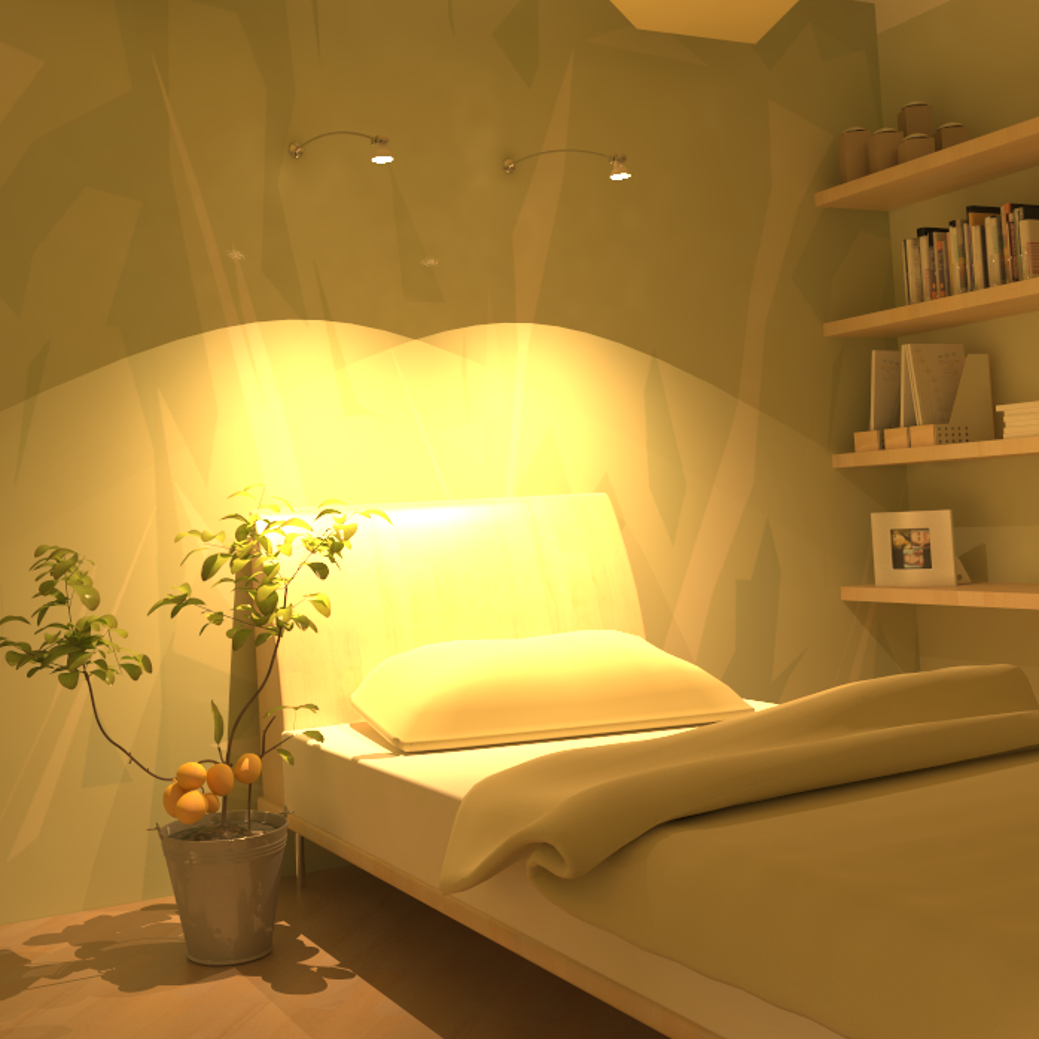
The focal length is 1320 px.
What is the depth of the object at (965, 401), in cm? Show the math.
Endpoints: (919, 352), (919, 447)
Physical size ≈ 27.0 cm
Size in the image = 447 - 352 = 95 px
Depth = focal length · physical size / size in the image = 1320 · 27.0 / 95 = 375.2 cm
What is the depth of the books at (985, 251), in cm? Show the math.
Endpoints: (983, 205), (988, 286)
Physical size ≈ 22.2 cm
Size in the image = √((988 - 983)² + (286 - 205)²) = 81 px
Depth = focal length · physical size / size in the image = 1320 · 22.2 / 81 = 361.8 cm
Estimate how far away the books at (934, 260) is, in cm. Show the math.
Endpoints: (931, 228), (933, 298)
Physical size ≈ 20.4 cm
Size in the image = √((933 - 931)² + (298 - 228)²) = 70 px
Depth = focal length · physical size / size in the image = 1320 · 20.4 / 70 = 384.7 cm
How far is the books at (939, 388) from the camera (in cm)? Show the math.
Endpoints: (933, 344), (935, 444)
Physical size ≈ 28.9 cm
Size in the image = √((935 - 933)² + (444 - 344)²) = 100 px
Depth = focal length · physical size / size in the image = 1320 · 28.9 / 100 = 381.5 cm
